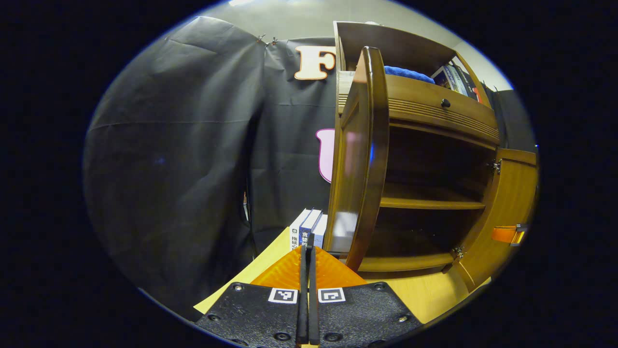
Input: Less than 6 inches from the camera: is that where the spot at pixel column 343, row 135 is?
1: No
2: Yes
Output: 1
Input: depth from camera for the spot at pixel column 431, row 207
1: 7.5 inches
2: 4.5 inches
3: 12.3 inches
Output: 3
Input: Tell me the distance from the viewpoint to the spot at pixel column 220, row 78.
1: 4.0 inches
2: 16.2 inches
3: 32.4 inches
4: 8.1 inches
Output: 2
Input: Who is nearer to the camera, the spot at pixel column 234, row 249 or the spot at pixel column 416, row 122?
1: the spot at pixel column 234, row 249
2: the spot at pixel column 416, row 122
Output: 2
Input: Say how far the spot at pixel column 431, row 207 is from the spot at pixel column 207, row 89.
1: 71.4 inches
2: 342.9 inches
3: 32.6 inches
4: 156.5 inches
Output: 3
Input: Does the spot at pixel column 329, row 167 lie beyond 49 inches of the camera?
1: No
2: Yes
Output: 1
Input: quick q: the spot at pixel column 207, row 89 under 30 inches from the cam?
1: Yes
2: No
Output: 1
